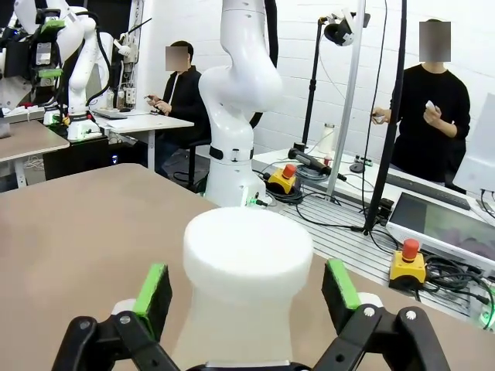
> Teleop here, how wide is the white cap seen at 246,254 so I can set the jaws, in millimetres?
I'd estimate 47 millimetres.
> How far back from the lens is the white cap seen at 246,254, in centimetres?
9.6 centimetres.
